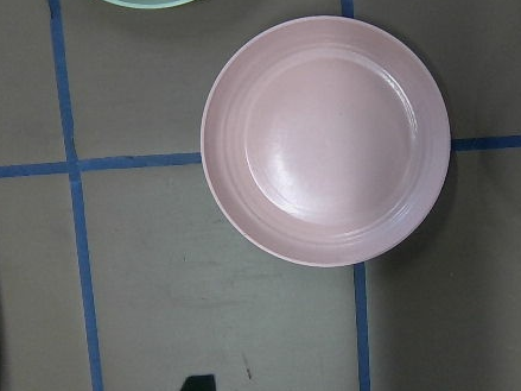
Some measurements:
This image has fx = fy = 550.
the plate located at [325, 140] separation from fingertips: 32.3 cm
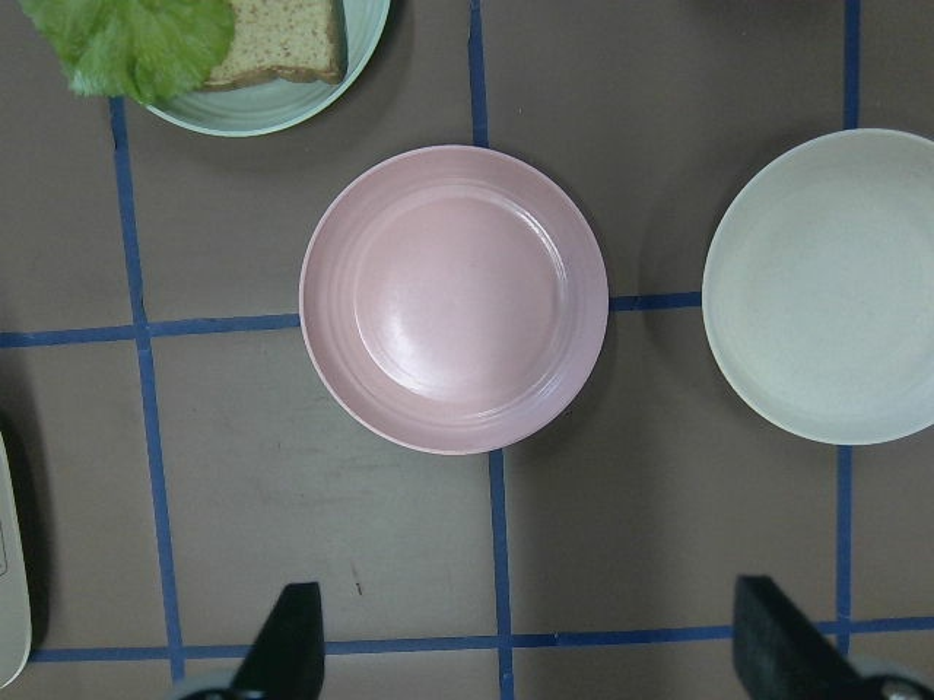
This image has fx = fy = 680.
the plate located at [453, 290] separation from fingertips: 32.1 cm
